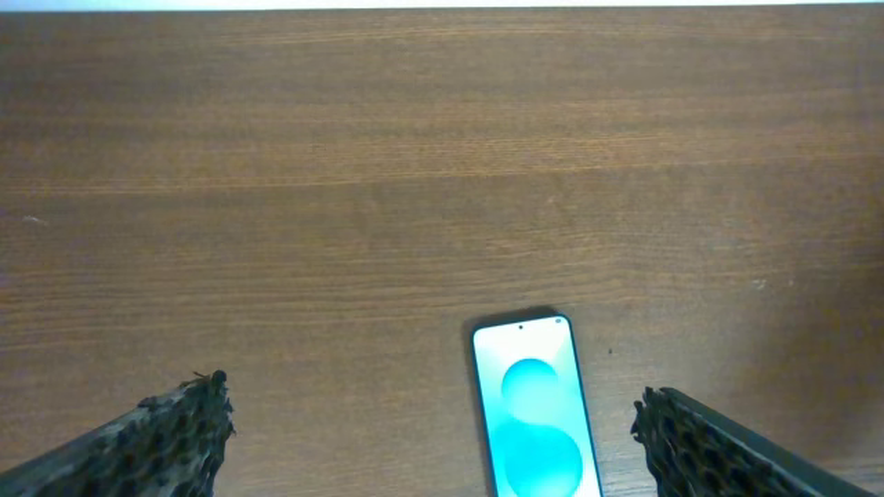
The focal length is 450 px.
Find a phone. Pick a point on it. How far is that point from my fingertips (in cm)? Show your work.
Where the fingertips would meet: pixel (438, 408), depth ≈ 9.5 cm
Phone: pixel (542, 453), depth ≈ 31.5 cm
Forward = object depth − fingertip depth = 31.5 − 9.5 = 22.0 cm
Right of the fingertips ≈ 7.1 cm
Down from the fingertips ≈ 11.1 cm
Distance = √(forward² + right² + down²) = √(22.0² + 7.1² + 11.1²) = 25.6 cm
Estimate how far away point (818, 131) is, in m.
0.389
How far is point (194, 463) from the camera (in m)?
0.084
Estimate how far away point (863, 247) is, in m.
0.375
